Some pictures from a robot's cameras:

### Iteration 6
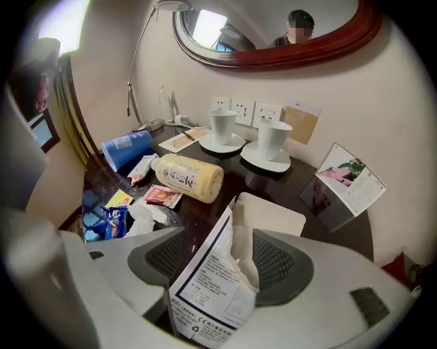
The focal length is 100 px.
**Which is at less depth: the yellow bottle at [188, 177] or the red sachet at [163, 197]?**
the yellow bottle

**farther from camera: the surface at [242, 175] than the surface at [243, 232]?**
yes


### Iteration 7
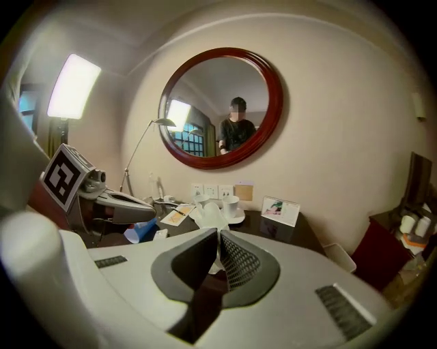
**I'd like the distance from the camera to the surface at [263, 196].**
52.1 cm


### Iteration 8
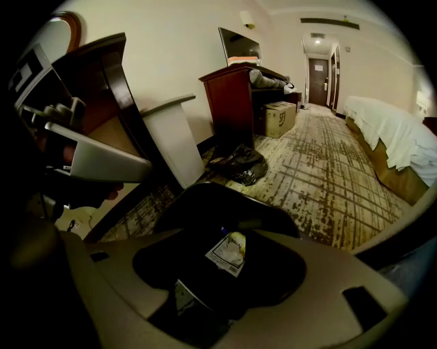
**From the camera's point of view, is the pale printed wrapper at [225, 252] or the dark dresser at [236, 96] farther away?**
the dark dresser

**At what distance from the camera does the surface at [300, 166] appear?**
64.1 cm

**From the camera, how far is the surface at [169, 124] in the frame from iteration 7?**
42.5 cm

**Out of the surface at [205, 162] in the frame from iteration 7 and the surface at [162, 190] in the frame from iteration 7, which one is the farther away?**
the surface at [162, 190] in the frame from iteration 7


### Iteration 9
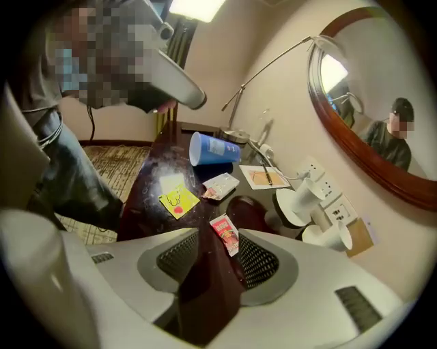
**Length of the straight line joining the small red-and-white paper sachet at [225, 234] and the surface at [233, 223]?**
3.5 cm


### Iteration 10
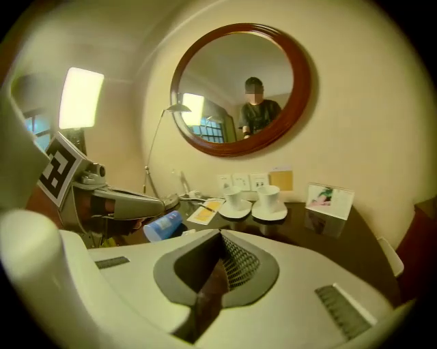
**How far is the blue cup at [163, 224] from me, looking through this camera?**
33.0 cm

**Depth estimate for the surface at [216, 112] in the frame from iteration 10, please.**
46.8 cm

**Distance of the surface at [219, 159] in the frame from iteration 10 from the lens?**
55.1 cm

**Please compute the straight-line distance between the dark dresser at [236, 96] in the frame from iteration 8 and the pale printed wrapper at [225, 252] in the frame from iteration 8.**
91.7 cm

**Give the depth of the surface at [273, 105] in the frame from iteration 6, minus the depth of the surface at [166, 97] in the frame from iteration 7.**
-32.2 cm

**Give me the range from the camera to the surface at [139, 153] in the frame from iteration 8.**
63.1 cm

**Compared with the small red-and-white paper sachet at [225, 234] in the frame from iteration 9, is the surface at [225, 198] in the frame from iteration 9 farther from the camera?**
yes

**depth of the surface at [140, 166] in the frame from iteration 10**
101.0 cm

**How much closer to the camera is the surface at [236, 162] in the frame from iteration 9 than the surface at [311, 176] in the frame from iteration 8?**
17.0 cm

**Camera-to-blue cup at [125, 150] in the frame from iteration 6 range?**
23.0 cm

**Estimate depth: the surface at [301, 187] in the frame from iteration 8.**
52.2 cm

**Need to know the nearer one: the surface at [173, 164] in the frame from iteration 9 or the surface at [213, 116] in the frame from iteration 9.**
the surface at [173, 164] in the frame from iteration 9

